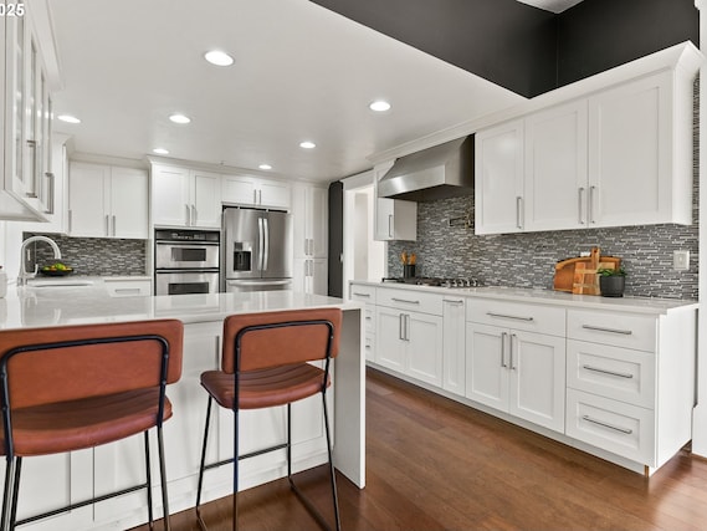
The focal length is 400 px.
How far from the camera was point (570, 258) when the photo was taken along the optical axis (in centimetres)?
291

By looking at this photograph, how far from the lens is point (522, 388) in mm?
2534

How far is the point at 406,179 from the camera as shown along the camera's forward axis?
359 cm

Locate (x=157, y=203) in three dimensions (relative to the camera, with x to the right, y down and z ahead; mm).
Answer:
(-2252, -715, 4649)

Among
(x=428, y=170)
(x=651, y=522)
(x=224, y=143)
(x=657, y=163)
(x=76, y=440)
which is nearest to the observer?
(x=76, y=440)

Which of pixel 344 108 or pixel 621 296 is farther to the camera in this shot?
pixel 344 108

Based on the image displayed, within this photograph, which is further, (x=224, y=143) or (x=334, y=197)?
(x=334, y=197)

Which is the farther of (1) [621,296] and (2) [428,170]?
(2) [428,170]

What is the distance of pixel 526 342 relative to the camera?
8.26 feet

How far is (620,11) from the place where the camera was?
2.60m

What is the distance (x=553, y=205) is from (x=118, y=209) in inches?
178

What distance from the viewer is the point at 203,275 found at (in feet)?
16.3

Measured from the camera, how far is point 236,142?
3976mm

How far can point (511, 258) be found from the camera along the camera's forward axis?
335 cm

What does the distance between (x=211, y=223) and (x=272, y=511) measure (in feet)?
12.8

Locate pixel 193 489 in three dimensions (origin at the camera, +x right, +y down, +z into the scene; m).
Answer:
(-0.70, 0.98, 1.76)

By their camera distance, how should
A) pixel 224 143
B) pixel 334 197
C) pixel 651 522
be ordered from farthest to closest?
pixel 334 197 > pixel 224 143 > pixel 651 522

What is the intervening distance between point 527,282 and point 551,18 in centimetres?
203

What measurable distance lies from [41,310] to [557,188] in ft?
9.62

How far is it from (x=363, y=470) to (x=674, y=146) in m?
2.39

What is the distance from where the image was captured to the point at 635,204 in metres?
2.30

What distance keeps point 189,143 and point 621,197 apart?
375 cm

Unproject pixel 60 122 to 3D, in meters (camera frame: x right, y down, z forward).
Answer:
(-2.48, -1.21, 3.45)
